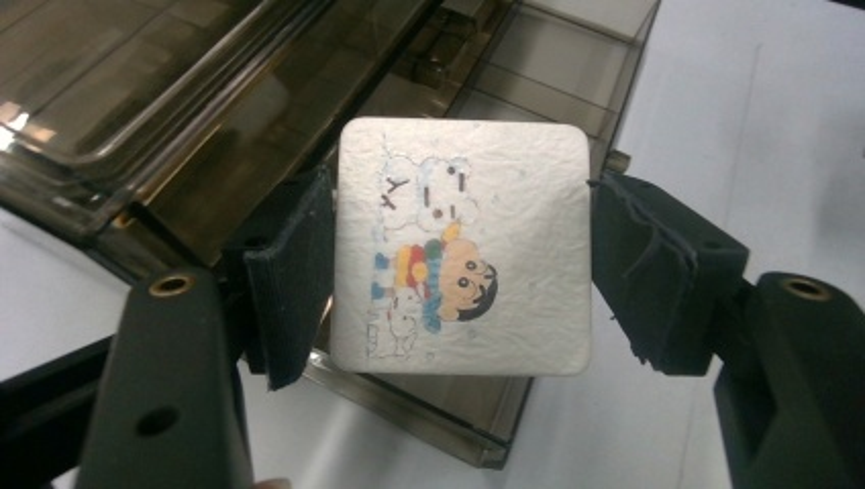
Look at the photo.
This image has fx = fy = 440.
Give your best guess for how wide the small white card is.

About 5.1 centimetres.

